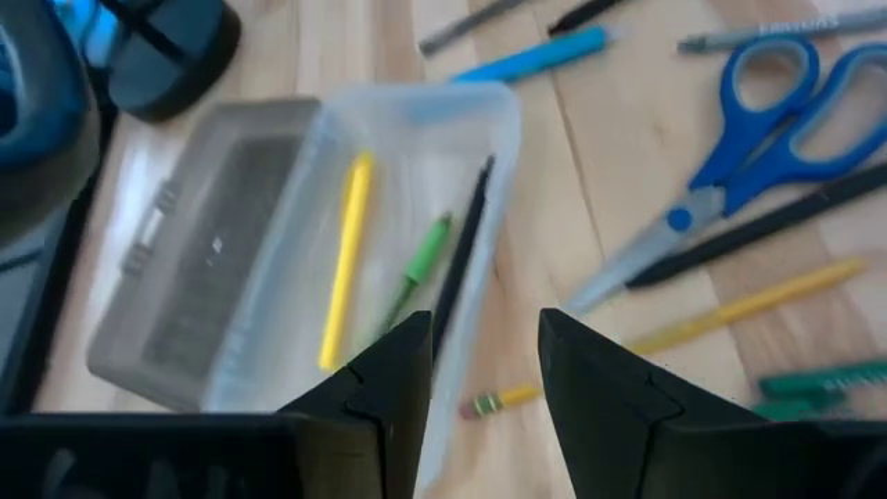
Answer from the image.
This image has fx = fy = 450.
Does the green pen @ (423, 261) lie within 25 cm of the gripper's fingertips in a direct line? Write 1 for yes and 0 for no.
1
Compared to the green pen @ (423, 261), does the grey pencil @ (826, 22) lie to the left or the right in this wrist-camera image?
right
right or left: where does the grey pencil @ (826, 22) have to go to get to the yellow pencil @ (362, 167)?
left
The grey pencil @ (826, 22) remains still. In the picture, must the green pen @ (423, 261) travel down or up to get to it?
up
